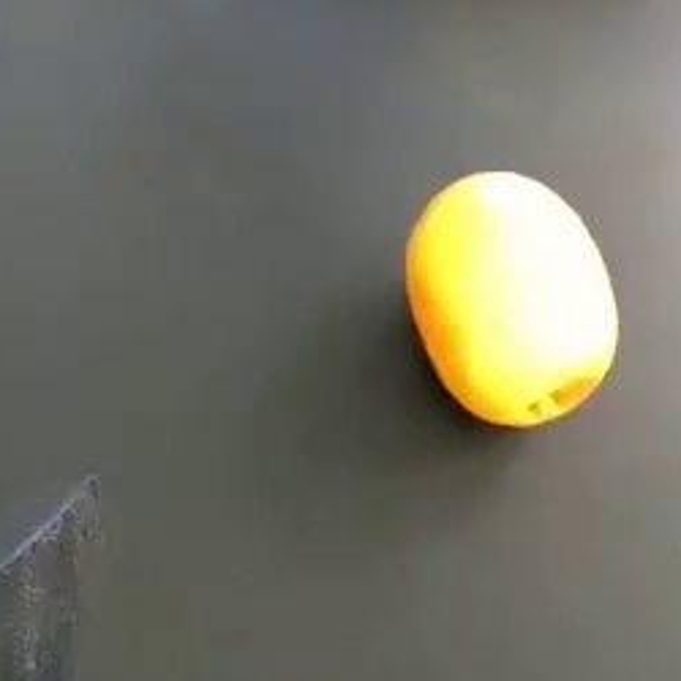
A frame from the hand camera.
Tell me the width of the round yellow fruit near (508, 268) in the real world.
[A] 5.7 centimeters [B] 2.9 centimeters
A
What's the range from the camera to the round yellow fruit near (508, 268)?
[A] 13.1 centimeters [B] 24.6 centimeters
B
